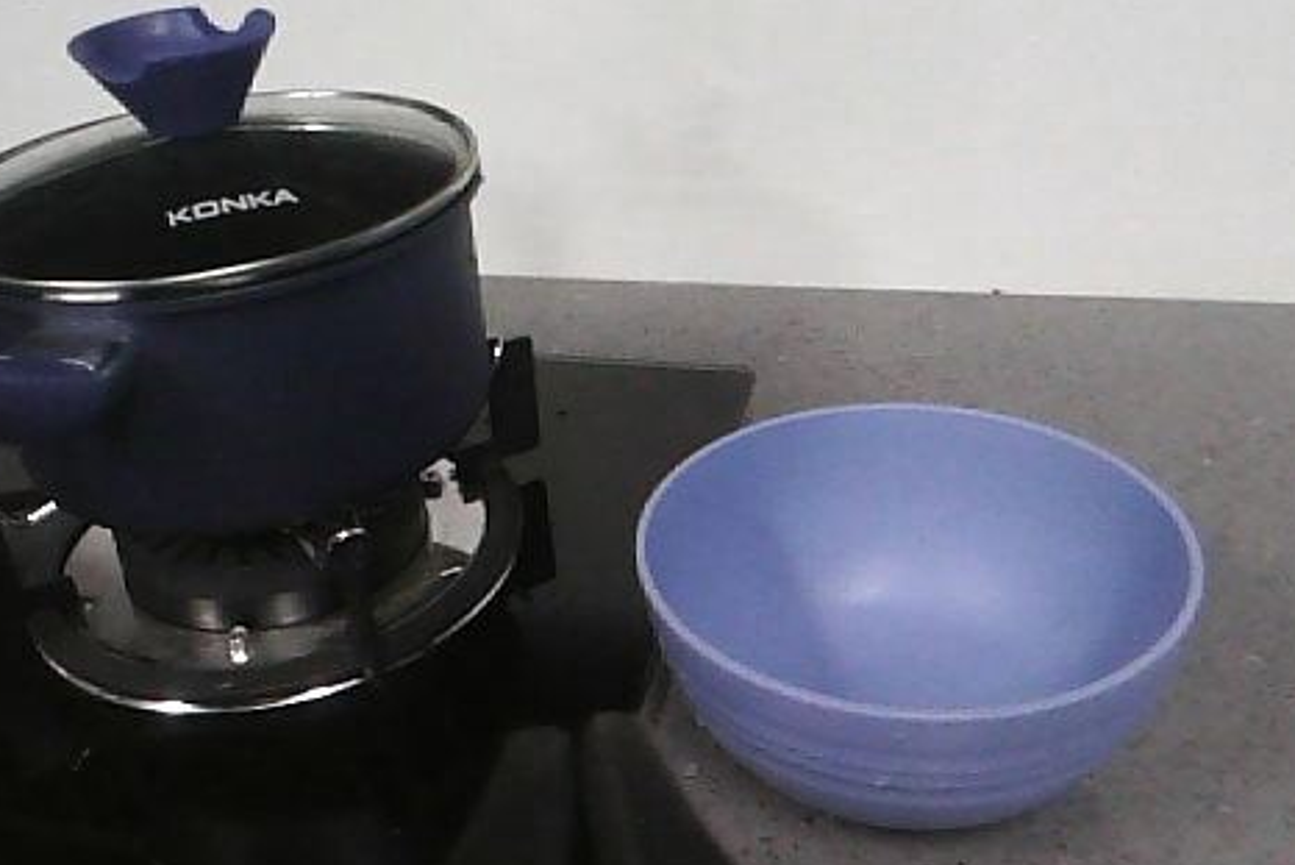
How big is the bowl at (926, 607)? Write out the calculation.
Actual span ≈ 13.4 cm
Edges: (651, 616), (1193, 616)
Apparent span = 1193 - 651 = 542 px
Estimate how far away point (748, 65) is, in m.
0.64
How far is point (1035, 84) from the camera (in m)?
0.62
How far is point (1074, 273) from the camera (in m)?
0.66
